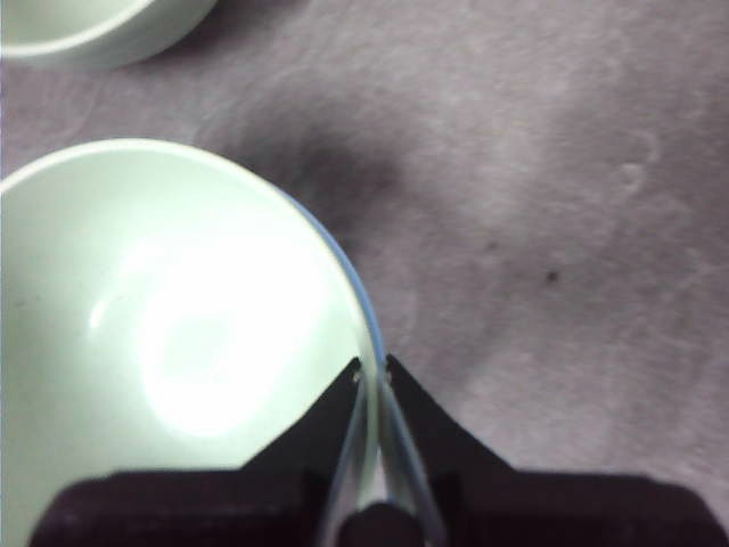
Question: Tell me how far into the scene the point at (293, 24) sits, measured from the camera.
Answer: The point at (293, 24) sits about 20.6 cm away.

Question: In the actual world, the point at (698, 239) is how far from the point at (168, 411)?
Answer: Roughly 19.5 cm in a straight line.

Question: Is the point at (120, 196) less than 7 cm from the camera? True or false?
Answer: False

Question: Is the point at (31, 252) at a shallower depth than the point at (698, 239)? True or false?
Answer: True

